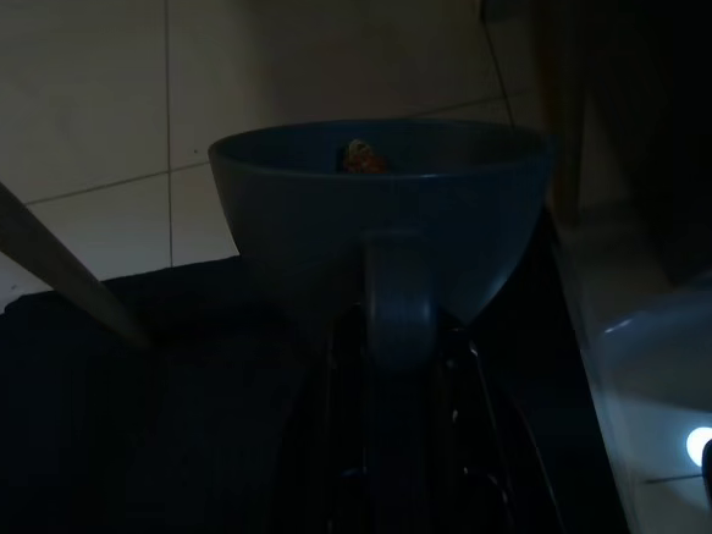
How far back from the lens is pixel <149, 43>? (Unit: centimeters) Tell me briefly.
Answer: 87.7 cm.
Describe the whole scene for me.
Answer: The scene is very dark, with a wide, dark bluish-grey cup-shaped object in the middle and a small reddish-orange item visible over its rim. Below it is a dark area, and behind it is a pale tiled floor. A pale leg or pole slants in from the left, and a bright spot of light shines at the lower right.
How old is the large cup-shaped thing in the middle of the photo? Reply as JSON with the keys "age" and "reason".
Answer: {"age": null, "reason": "A photo can't show how old it is."}
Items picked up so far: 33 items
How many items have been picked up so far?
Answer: So far, 33 items have been picked up.
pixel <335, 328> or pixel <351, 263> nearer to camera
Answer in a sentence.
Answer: Pixel <335, 328> is the nearer one.
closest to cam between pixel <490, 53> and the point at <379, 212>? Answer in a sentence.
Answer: It looks like the point at <379, 212> is nearer.
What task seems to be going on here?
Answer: Unclear, perhaps carrying or collecting something.
